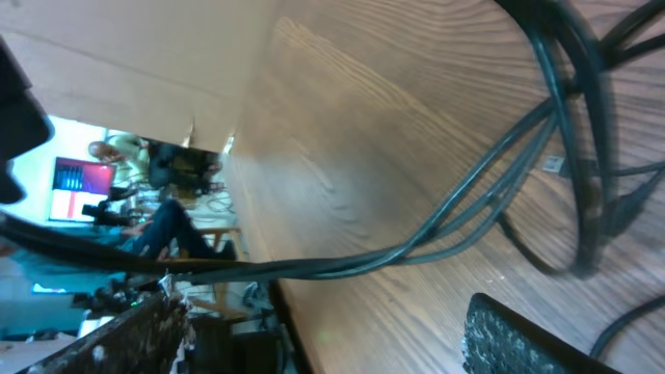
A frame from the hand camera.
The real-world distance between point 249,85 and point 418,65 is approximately 21 inches.
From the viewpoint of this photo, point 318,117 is 21 inches away.
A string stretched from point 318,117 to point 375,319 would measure 12 inches.
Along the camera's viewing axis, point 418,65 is 15 inches out.
